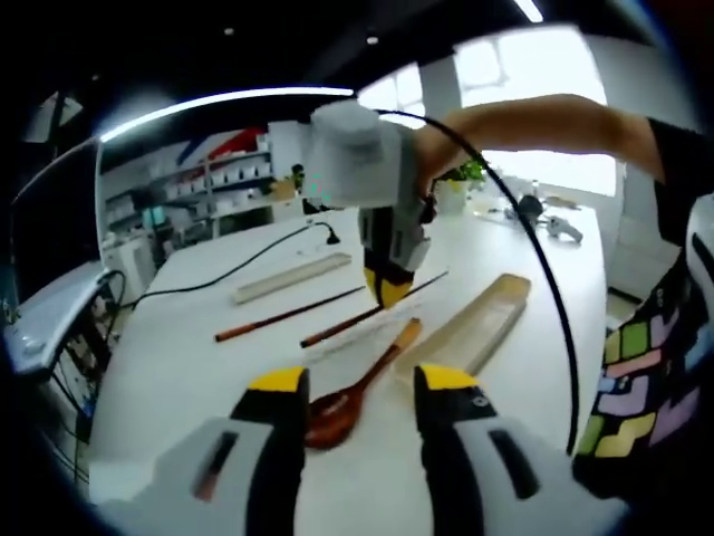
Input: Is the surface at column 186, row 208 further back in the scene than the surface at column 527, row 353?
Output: yes
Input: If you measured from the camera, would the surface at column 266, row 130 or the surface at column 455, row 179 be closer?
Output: the surface at column 455, row 179
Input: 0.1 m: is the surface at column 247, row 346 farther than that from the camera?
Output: yes
